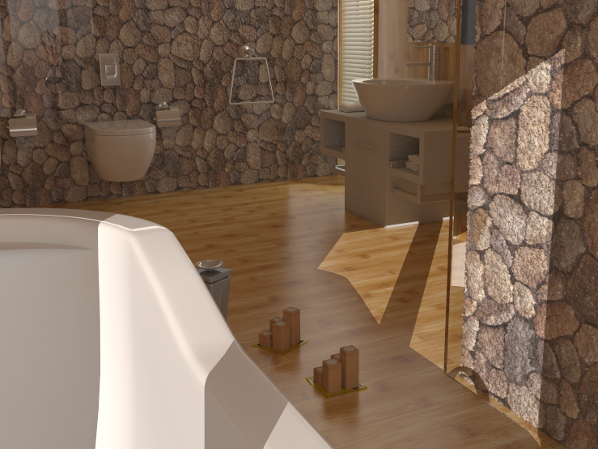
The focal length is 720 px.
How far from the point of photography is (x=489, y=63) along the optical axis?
190 centimetres

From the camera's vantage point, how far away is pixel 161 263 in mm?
1248

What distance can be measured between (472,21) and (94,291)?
1225 mm

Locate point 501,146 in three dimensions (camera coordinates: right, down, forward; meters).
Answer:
(0.54, -0.21, 1.90)

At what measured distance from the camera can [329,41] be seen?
5115 millimetres

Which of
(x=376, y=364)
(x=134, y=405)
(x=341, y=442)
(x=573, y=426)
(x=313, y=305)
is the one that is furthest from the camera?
(x=313, y=305)

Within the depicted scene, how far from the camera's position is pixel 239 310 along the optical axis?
9.23 ft

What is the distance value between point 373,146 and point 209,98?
4.63ft

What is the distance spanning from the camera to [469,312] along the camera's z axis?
2.12 meters

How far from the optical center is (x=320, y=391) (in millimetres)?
2170

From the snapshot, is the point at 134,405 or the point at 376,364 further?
the point at 376,364

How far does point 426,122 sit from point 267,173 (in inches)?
63.0

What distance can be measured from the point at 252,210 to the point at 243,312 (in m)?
1.64

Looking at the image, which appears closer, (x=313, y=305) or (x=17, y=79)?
(x=313, y=305)

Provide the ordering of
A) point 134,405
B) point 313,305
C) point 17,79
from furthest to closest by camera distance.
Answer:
point 17,79, point 313,305, point 134,405

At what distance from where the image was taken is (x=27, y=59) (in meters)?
4.30

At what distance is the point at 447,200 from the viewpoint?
13.4 ft

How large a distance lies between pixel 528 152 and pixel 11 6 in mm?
3474

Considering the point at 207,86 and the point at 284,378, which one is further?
the point at 207,86

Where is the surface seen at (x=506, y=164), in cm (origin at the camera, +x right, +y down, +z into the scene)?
(55, -16, 189)

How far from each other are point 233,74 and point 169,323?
3814mm

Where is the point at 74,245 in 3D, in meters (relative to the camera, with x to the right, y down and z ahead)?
(-0.45, 0.04, 1.44)

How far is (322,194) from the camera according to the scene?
479cm
